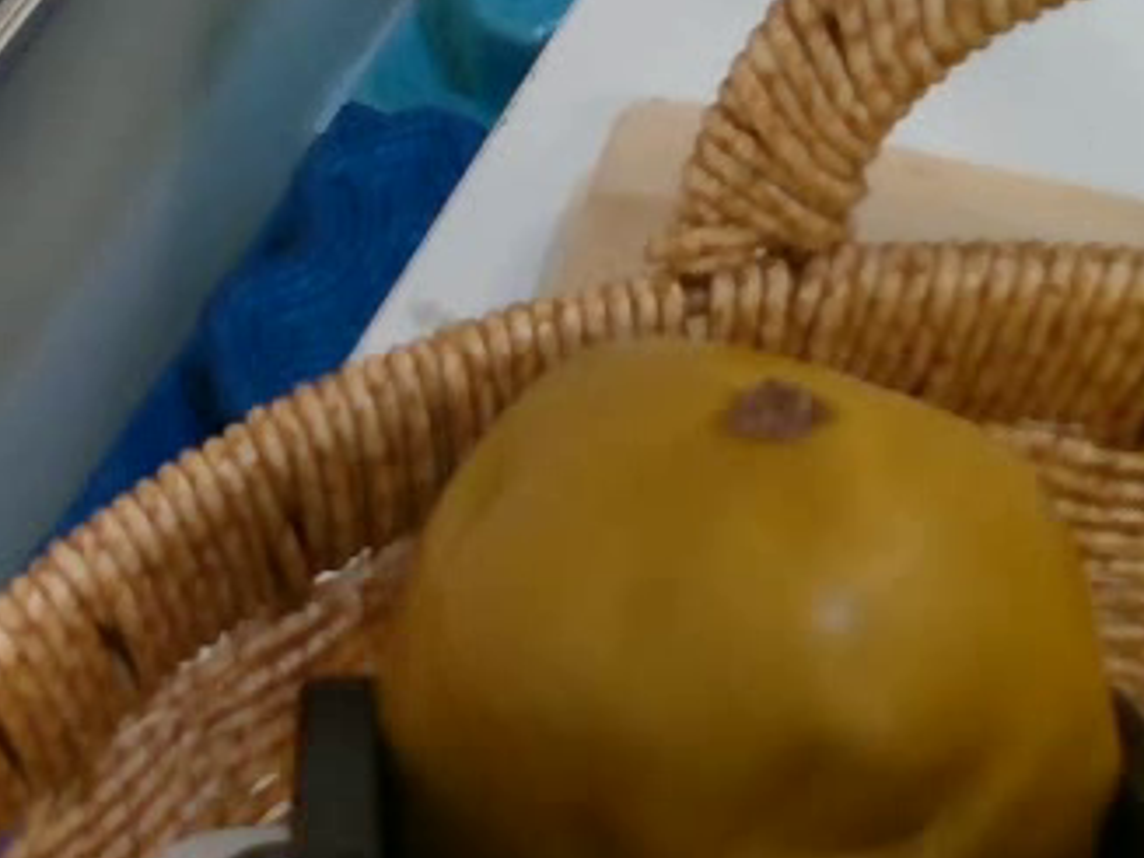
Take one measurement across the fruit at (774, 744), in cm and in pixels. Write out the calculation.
Actual size ≈ 5.5 cm
Endpoints: (393, 627), (1092, 842)
Size in pixels = √((1092 − 393)² + (842 − 627)²) = 731 px
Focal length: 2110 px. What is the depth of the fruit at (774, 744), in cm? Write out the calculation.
Distance = focal length × actual size / size in pixels = 2110 × 5.5 / 731 = 15.9 cm
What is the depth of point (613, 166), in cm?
33.9
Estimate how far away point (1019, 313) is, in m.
0.22
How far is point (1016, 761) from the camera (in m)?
0.15
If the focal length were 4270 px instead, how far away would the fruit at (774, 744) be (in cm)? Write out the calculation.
Distance = focal length × actual size / size in pixels = 4270 × 5.5 / 731 = 32.1 cm
